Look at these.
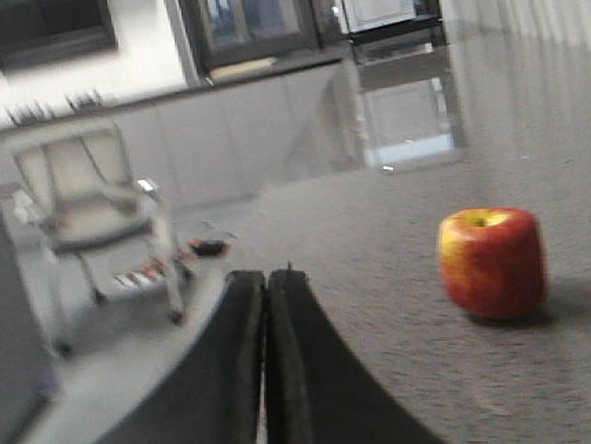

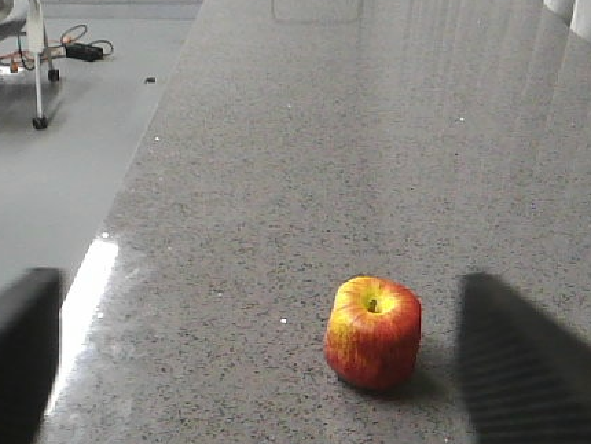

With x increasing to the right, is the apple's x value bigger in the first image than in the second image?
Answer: Yes
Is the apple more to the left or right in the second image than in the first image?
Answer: Left
